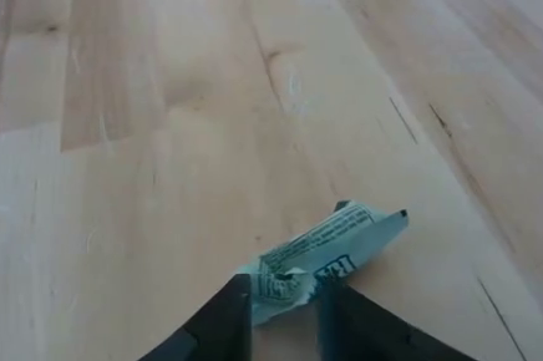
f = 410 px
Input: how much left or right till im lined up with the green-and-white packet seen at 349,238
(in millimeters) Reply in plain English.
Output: I need to move sideways to line up with the green-and-white packet seen at 349,238, and the move is 16 millimetres right.
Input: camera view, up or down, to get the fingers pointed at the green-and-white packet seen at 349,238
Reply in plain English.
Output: To line up on the green-and-white packet seen at 349,238, the camera view shows the gripper should go up.
